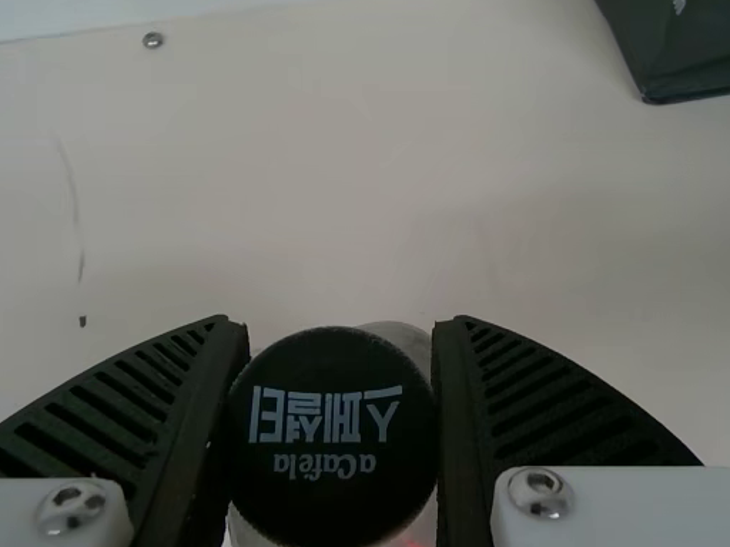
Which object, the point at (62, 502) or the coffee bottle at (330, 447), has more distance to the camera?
I'd go with the coffee bottle at (330, 447).
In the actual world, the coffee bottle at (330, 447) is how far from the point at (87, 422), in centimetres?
I get 3.9 centimetres.
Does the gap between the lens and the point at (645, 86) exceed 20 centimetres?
yes
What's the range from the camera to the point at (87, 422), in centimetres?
The depth is 8.7 centimetres.
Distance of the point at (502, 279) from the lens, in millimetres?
The point at (502, 279) sits about 308 millimetres away.
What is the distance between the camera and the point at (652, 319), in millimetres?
Maybe 295 millimetres.
